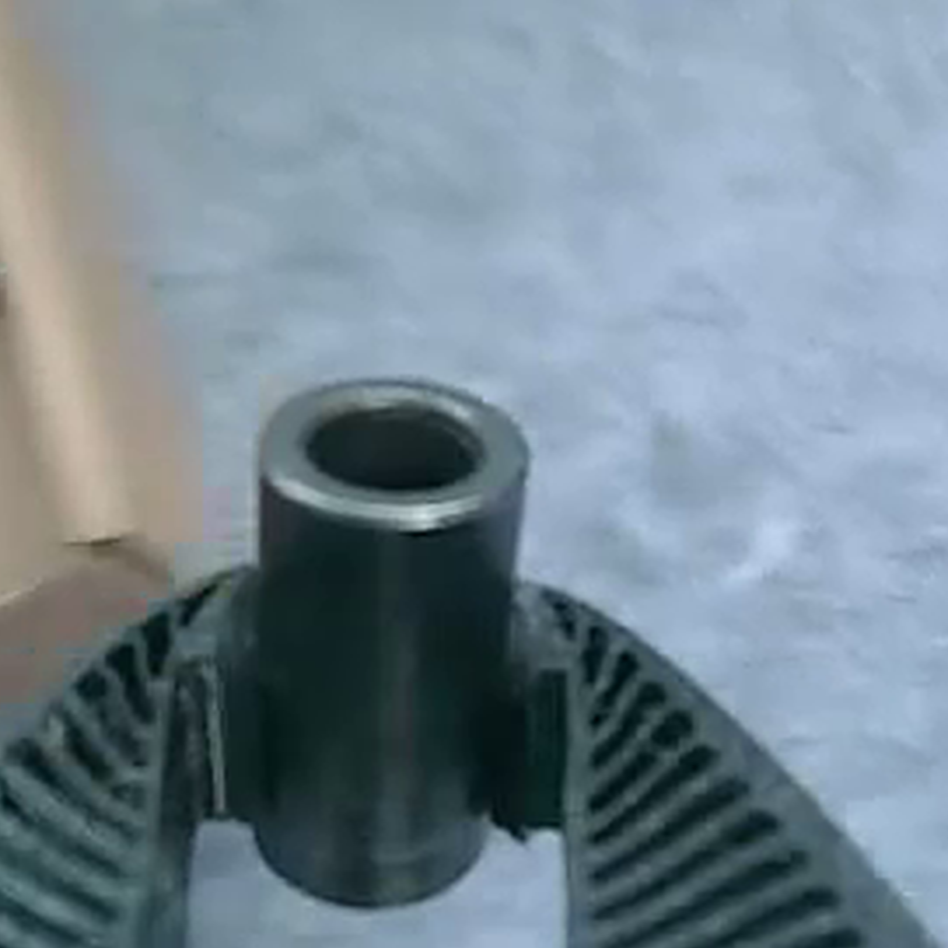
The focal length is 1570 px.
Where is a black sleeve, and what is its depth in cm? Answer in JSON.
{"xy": [386, 582], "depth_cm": 10.4}
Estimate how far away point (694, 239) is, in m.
0.234
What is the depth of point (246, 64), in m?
0.263
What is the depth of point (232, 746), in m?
0.113
